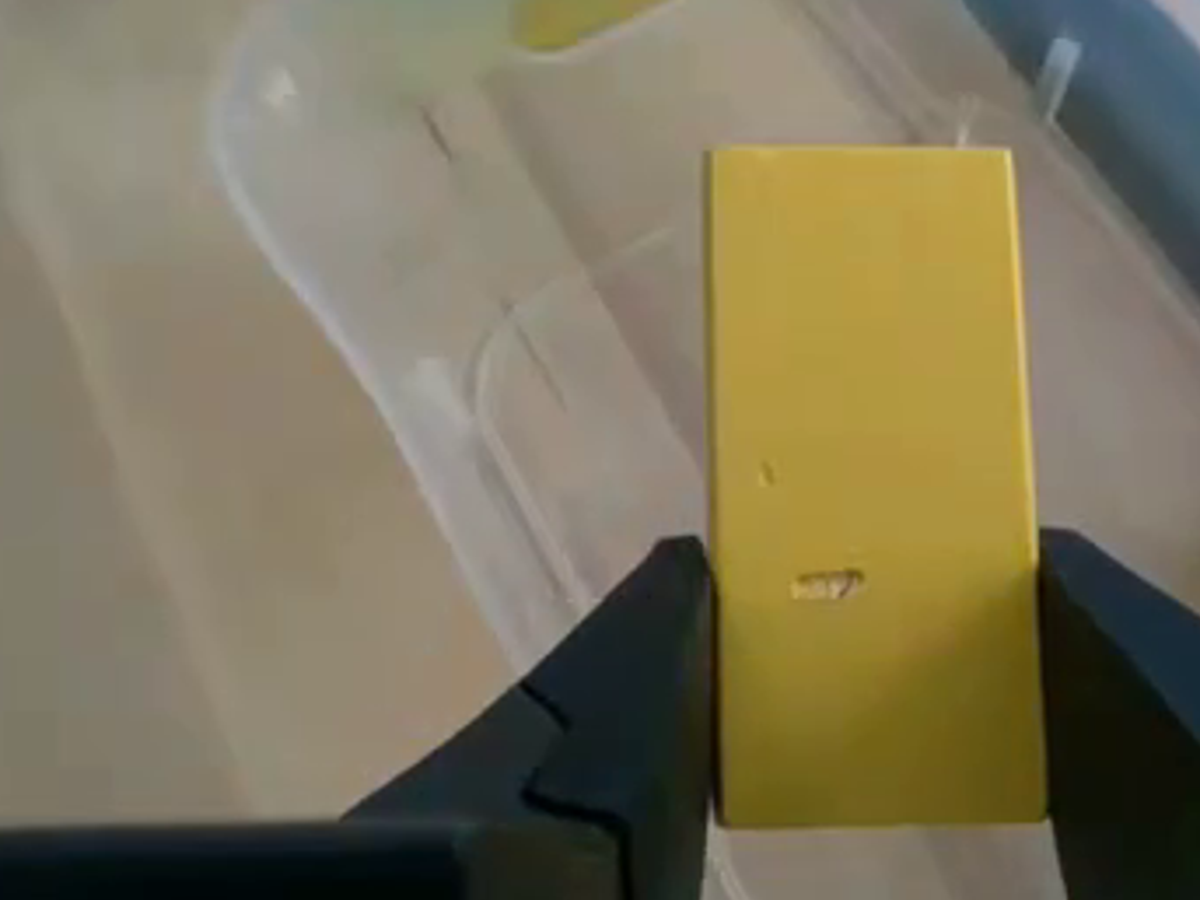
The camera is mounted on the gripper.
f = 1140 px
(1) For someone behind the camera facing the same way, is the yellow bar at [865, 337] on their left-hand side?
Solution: no
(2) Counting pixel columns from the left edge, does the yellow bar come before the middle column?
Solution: no
